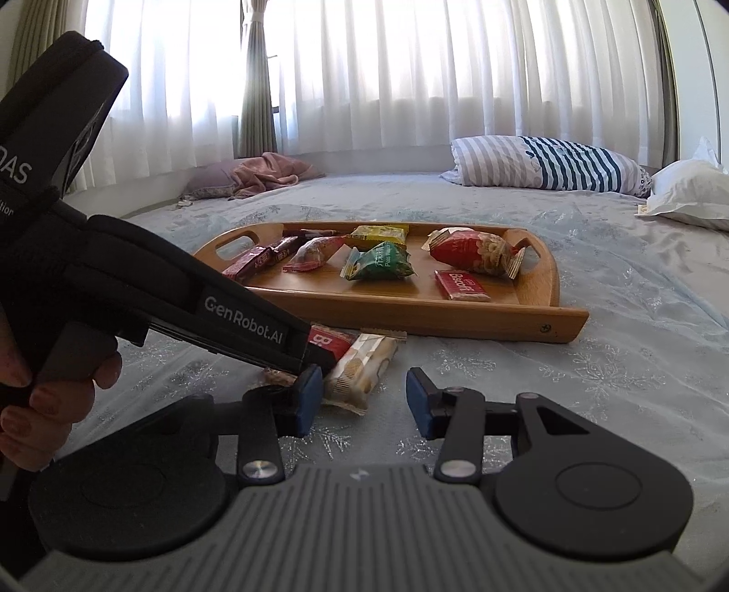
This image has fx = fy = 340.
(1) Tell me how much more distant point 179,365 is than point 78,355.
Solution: The gap is 0.124 meters.
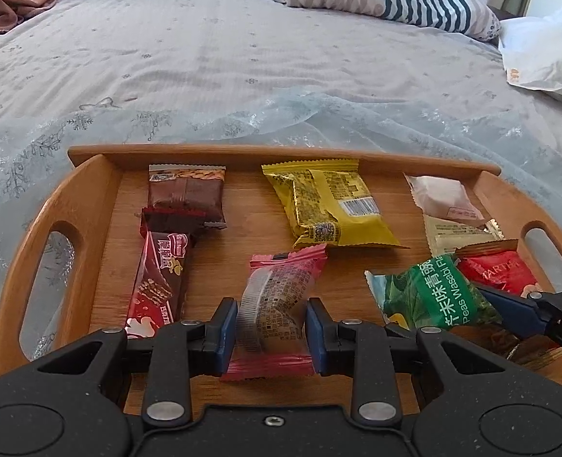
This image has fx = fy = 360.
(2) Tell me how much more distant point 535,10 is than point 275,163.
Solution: The gap is 0.870 meters.
